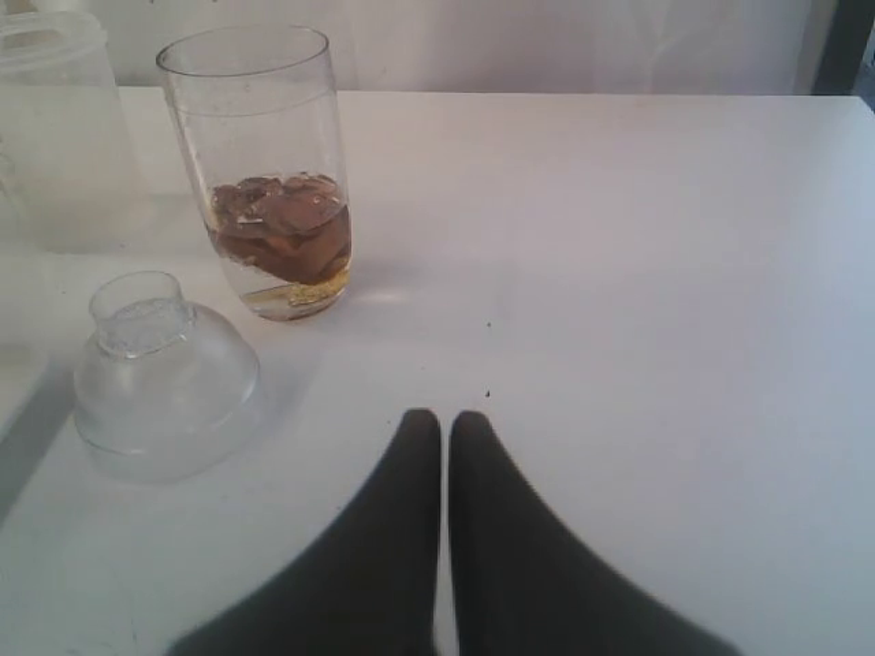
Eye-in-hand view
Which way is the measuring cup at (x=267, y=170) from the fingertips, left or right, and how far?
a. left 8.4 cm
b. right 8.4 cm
a
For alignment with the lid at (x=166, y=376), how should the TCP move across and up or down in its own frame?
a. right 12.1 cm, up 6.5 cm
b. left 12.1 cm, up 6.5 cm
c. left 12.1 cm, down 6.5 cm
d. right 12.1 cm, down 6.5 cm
c
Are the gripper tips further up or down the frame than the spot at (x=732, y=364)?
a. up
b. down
b
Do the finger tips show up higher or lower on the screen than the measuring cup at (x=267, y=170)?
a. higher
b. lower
b
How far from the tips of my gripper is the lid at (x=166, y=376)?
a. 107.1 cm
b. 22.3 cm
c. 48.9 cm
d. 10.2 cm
b
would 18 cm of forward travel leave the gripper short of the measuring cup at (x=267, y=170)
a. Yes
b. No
a
